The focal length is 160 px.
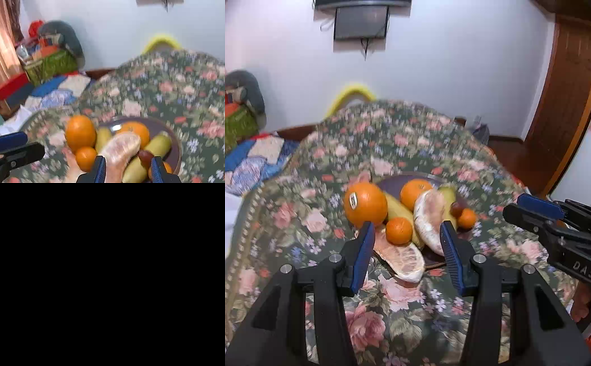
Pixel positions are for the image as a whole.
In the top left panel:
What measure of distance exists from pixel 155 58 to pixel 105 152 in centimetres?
50.4

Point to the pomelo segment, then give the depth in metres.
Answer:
(121, 155), 0.215 metres

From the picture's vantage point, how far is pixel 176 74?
0.520 meters

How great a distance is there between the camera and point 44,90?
3.477 feet

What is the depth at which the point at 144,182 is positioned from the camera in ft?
0.681

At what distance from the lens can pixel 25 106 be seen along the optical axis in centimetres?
98.4

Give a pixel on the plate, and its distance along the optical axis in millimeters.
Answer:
(175, 139), 260 millimeters

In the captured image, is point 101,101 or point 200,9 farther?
point 200,9

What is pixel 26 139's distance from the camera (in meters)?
0.178

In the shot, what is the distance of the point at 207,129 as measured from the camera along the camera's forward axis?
0.279 m

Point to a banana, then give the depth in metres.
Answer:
(136,171), 0.205 metres

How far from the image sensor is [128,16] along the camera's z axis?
56.16 inches

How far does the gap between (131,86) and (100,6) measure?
50.86 inches

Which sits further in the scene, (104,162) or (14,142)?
(14,142)

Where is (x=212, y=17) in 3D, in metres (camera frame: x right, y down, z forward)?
(0.817, -0.682, 1.087)

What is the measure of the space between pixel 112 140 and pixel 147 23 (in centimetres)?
139.0

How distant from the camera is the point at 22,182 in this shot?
244 millimetres

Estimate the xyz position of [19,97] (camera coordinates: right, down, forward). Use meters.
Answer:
(-0.697, 0.013, 1.068)

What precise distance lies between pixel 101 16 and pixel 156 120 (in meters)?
1.491
